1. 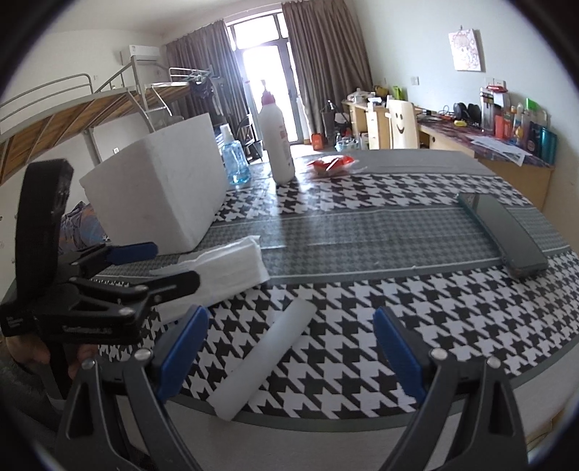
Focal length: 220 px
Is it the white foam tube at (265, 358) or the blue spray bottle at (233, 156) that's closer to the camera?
Should be the white foam tube.
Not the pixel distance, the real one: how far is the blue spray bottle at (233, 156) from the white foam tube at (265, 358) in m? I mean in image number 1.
The distance is about 0.39 metres.
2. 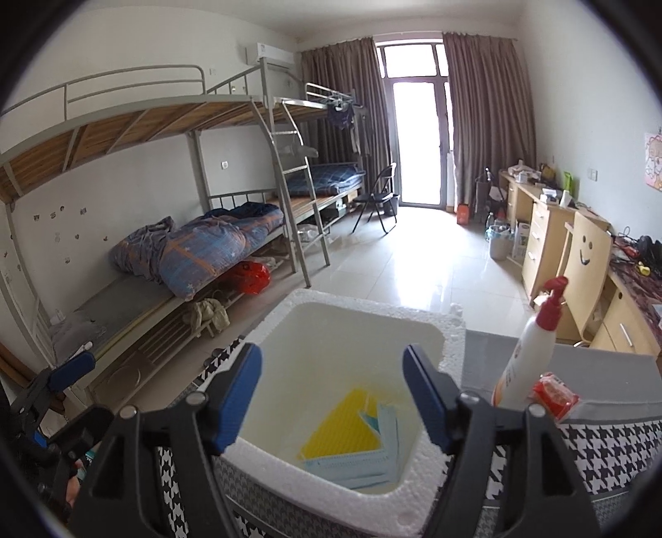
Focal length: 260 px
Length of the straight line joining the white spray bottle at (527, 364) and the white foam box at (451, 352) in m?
Estimated: 0.13 metres.
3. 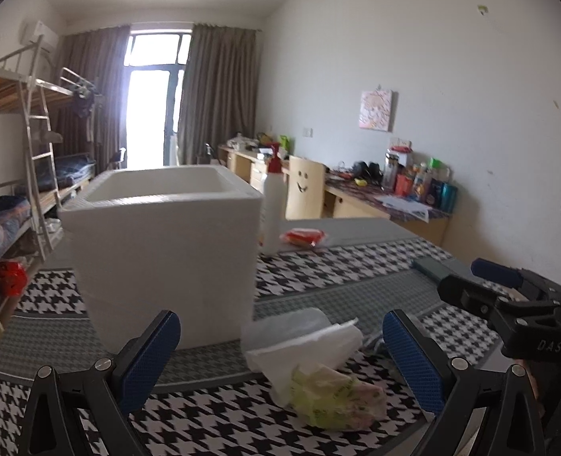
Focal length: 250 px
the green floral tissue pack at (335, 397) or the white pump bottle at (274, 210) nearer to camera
The green floral tissue pack is in front.
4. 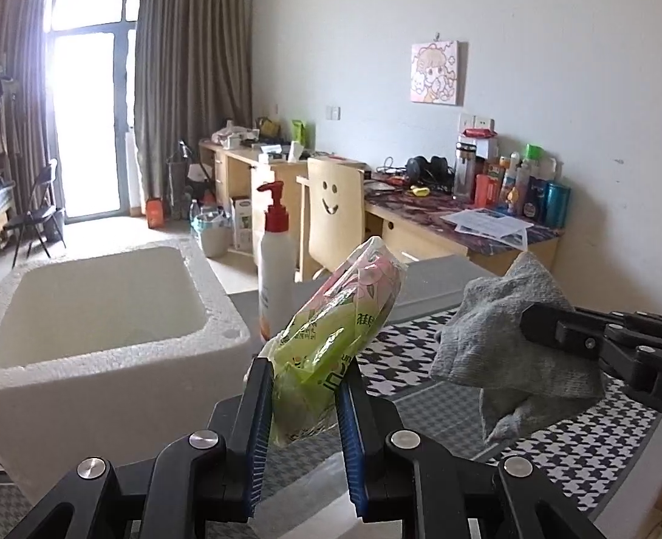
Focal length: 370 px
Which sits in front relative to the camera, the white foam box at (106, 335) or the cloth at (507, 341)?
Closer: the cloth
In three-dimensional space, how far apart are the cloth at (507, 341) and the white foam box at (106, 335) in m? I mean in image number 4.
~0.31 metres
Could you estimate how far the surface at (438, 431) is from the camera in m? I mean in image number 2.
It's about 0.07 metres away.
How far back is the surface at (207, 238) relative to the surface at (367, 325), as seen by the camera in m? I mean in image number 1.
Looks like 0.14 metres.
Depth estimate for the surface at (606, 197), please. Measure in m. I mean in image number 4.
I'd estimate 0.97 metres.
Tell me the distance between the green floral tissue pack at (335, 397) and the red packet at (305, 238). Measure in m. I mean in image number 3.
Straight line: 0.35 metres.
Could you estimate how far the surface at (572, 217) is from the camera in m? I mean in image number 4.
Estimated at 1.10 metres.
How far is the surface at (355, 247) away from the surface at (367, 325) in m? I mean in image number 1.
Straight line: 0.09 metres.
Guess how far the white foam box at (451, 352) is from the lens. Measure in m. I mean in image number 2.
Somewhere near 0.17 metres.
